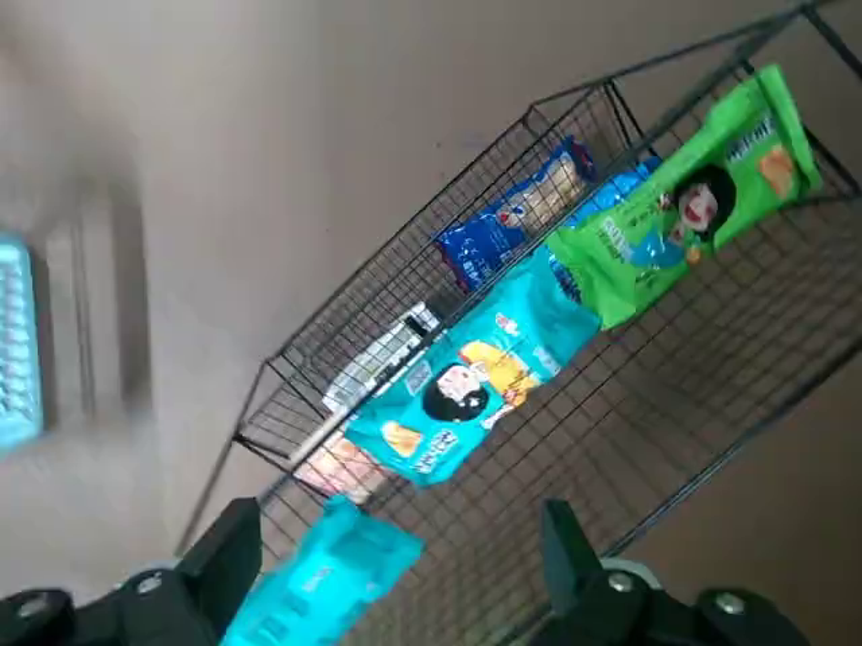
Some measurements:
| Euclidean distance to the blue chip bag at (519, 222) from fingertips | 43.7 centimetres |
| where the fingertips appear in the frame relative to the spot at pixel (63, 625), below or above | above |
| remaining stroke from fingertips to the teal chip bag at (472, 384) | 8.4 centimetres |
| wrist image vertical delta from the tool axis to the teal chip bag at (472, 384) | up by 1.8 centimetres |
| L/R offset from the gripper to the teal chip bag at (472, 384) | right by 2.6 centimetres |
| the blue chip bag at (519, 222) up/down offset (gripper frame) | up by 11.6 centimetres |
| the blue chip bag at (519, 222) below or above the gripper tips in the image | above |
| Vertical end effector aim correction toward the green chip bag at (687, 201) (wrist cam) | up |
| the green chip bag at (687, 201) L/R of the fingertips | right |
